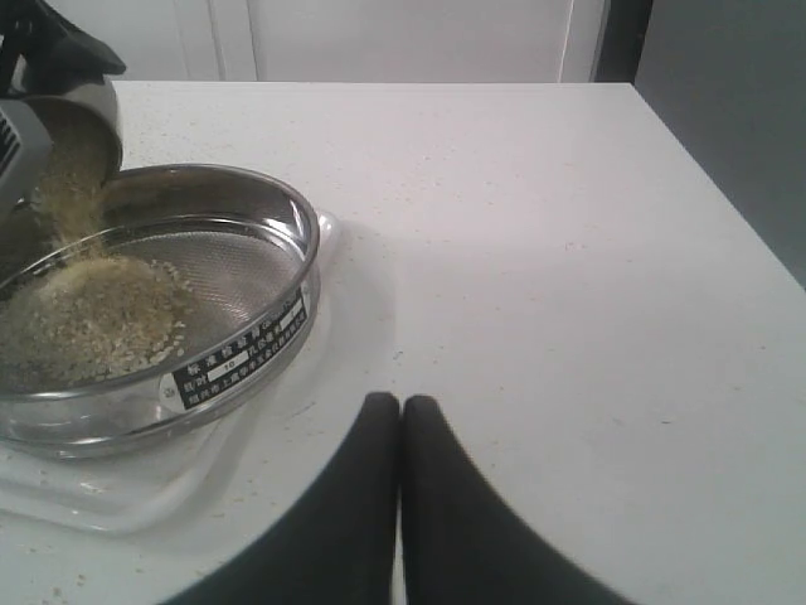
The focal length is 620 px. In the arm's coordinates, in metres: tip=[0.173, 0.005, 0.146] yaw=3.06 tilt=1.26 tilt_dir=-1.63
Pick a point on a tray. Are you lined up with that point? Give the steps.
Tray: at (115, 498)
Going straight down, the gripper lands: below the picture
Gap right in the picture ≈ -0.131 m
Gap up in the picture ≈ 0.084 m
Picture right, in the arm's axes = (cos(yaw), sin(yaw)) = (cos(3.06), sin(3.06)) = (-0.997, 0.082)
Picture up, in the arm's axes = (-sin(yaw), cos(yaw)) = (-0.082, -0.997)
Move = gap right × picture right + gap up × picture up = -0.131 × (-0.997, 0.082) + 0.084 × (-0.082, -0.997) = (0.124, -0.094) m
Target = tip + move = (0.173, 0.005) + (0.124, -0.094) = (0.297, -0.089) m
Distance to move = √(0.124² + (-0.094)²) = 0.156 m
Lined up (within 0.02 m)? 0.156 ≥ 0.02, so no
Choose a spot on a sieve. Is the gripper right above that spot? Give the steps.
Sieve: at (238, 252)
Going straight down, the gripper lands: below the picture
Gap right in the picture ≈ -0.114 m
Gap up in the picture ≈ 0.267 m
Picture right, in the arm's axes = (cos(yaw), sin(yaw)) = (cos(3.06), sin(3.06)) = (-0.997, 0.082)
Picture up, in the arm's axes = (-sin(yaw), cos(yaw)) = (-0.082, -0.997)
Move = gap right × picture right + gap up × picture up = -0.114 × (-0.997, 0.082) + 0.267 × (-0.082, -0.997) = (0.092, -0.276) m
Target = tip + move = (0.173, 0.005) + (0.092, -0.276) = (0.265, -0.271) m
Distance to move = √(0.092² + (-0.276)²) = 0.291 m
Lined up (within 0.02 m)? 0.291 ≥ 0.02, so no
